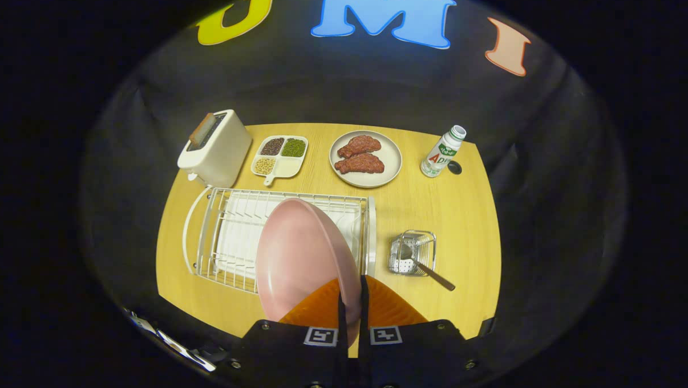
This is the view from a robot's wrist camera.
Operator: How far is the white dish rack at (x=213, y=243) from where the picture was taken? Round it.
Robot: 41 cm
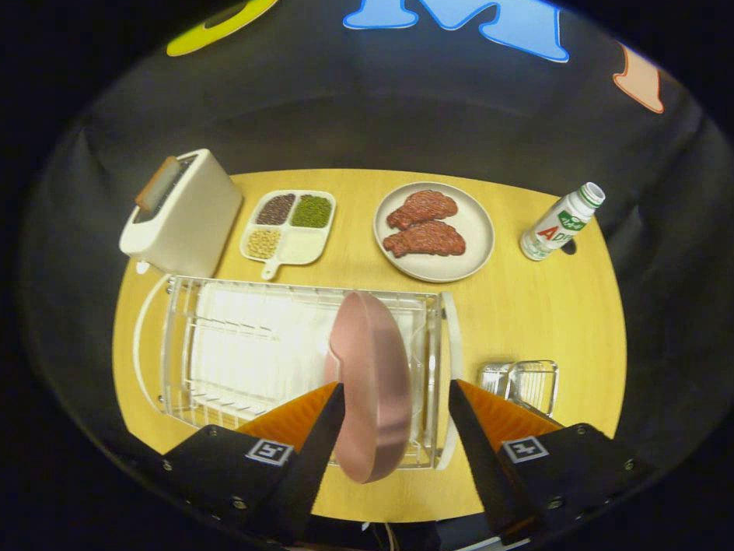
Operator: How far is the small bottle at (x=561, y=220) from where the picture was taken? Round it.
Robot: 28 cm
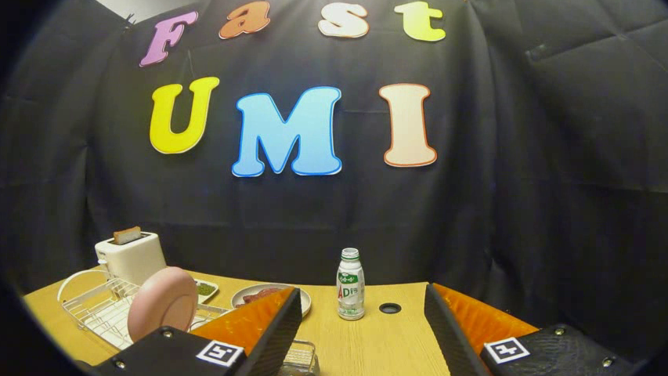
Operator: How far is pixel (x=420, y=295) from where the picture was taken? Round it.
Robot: 62 cm
